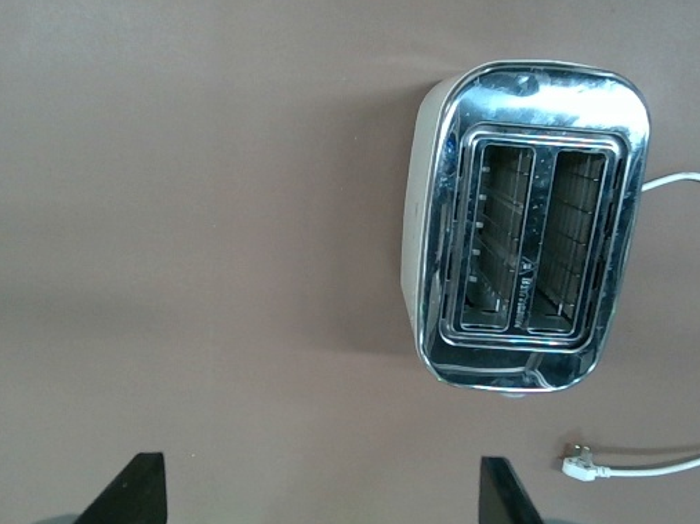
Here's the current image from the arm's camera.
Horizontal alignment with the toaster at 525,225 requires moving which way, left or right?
right
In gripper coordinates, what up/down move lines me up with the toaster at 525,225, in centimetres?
up: 6.9 centimetres
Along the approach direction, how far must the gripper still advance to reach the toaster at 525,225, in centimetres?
23.0 centimetres
